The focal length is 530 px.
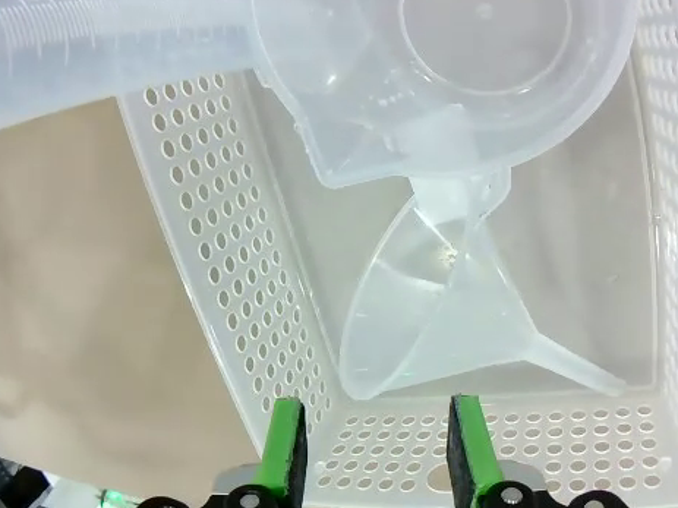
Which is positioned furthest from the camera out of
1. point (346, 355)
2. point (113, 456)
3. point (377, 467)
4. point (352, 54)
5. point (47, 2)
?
point (113, 456)

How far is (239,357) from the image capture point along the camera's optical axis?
0.245m

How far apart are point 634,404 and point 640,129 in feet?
0.468

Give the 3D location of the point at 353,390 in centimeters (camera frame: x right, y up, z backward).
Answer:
(0.9, -8.3, -31.5)

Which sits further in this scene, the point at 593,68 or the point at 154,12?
the point at 593,68

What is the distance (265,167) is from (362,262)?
72mm

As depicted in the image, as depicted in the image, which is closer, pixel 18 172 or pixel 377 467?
pixel 377 467

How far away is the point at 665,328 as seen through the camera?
22.6 centimetres

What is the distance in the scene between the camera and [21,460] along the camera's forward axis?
0.578 metres

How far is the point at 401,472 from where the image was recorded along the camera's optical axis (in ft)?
0.844

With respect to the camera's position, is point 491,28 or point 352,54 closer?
point 491,28

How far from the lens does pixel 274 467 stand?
0.114 meters

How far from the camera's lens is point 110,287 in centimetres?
36.5

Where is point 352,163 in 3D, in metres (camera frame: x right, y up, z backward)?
(0.006, 0.044, -0.256)

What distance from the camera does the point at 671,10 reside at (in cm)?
13.4

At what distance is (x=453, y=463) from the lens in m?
0.129

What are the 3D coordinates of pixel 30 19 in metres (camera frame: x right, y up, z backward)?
(-0.071, 0.055, -0.100)

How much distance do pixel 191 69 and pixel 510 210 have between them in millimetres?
157

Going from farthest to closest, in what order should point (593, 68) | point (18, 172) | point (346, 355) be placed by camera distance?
point (18, 172) → point (346, 355) → point (593, 68)

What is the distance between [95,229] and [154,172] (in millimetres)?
166

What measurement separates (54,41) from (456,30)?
0.172m

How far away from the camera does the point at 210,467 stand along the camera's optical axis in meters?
0.407

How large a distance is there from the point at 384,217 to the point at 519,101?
0.089 m
